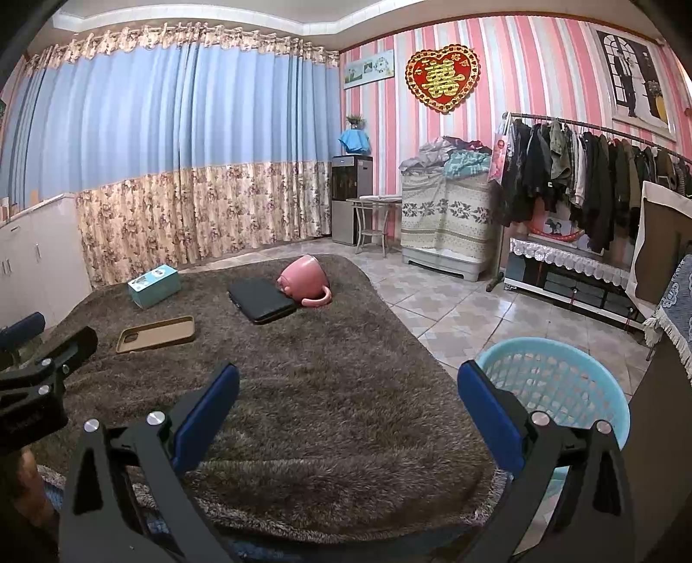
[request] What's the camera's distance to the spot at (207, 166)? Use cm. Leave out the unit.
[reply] 207.9
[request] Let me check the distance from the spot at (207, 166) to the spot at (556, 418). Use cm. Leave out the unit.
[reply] 277.6
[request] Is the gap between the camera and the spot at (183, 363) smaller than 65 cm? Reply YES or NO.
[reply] YES.
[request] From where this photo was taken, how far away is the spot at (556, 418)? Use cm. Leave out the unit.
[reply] 30.6
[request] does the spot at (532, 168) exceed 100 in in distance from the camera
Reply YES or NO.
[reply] NO.
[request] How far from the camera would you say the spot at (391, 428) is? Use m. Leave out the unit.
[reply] 0.223
